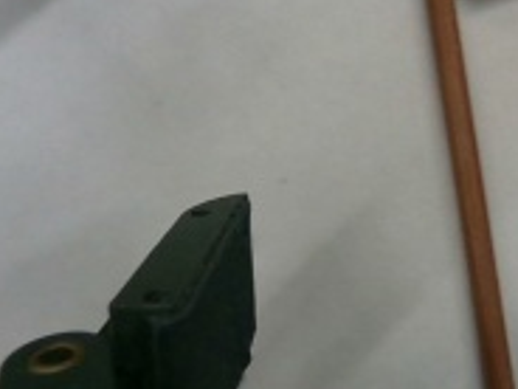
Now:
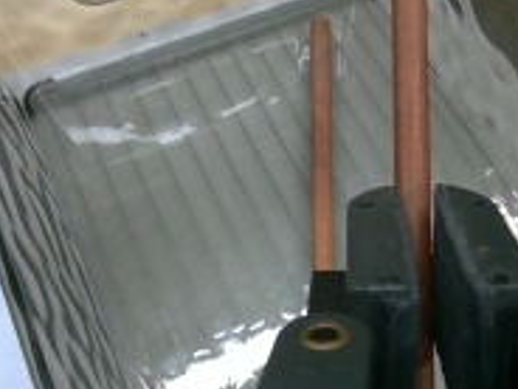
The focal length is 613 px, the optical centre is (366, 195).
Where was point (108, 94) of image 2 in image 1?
out of view
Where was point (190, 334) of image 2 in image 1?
out of view
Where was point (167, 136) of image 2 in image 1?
out of view
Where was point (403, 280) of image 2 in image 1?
on the gripper
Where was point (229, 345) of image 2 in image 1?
out of view
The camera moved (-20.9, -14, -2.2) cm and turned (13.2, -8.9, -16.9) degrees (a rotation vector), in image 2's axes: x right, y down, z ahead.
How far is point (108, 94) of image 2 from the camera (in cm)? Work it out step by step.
Match in image 1: out of view, so can't triangulate
Estimated depth: about 23.2 cm
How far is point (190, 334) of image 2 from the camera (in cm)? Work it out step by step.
Match in image 1: out of view, so can't triangulate
Estimated depth: about 19.5 cm
